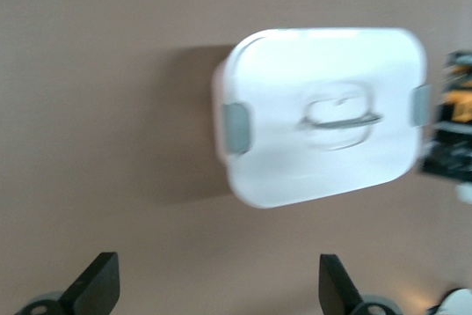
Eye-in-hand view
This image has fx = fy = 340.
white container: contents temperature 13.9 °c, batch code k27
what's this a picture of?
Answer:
it's a slightly blurry view of a white lidded container on a brownish surface, with dark gripper fingers at the bottom.
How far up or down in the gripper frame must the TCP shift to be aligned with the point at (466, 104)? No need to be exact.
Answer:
Up: 3 inches
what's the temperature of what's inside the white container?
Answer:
the contents are at 13.9 °c.
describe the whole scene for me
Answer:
a white lidded container with grey-blue clips sits on a plain brownish surface. a black and orange item is partly cut off at the right edge, and something white pokes in at the bottom right corner. two dark gripper fingers show along the bottom.
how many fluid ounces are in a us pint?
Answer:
16 us fluid ounces
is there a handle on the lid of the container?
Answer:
yes, there's a handle in the middle of the lid.
